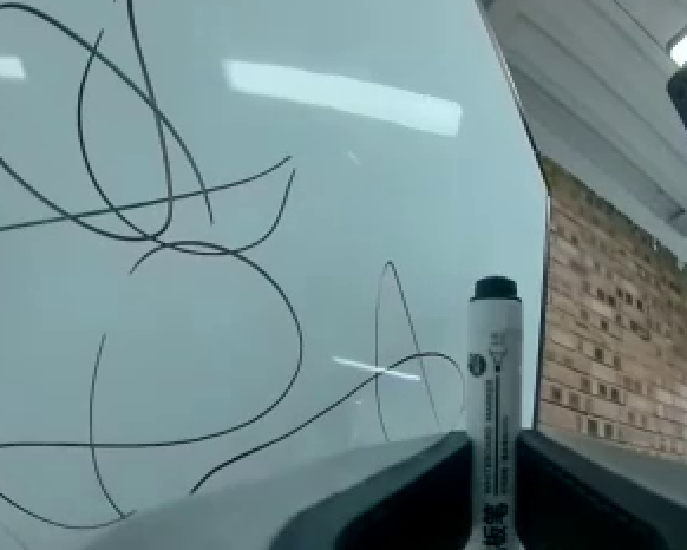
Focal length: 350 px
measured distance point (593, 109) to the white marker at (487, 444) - 1930 millimeters
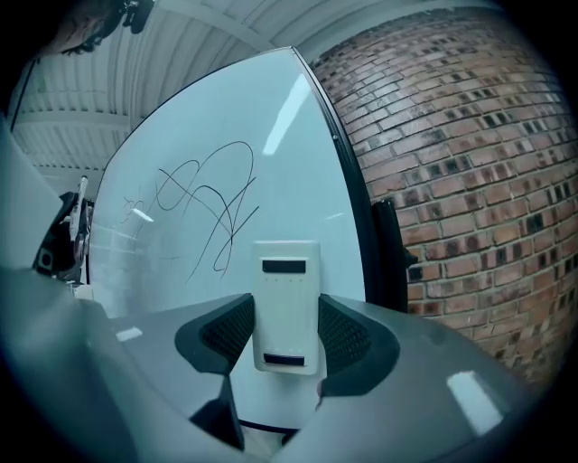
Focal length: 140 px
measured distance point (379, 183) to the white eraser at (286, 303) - 518 millimeters
